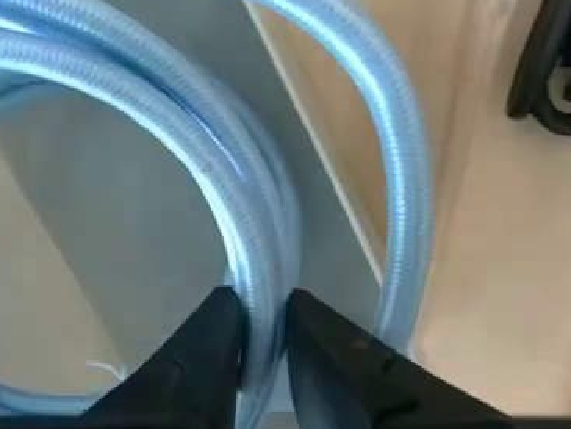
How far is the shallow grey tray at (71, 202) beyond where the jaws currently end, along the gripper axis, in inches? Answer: Approx. 3.0 inches
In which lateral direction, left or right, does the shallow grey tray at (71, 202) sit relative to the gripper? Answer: Left
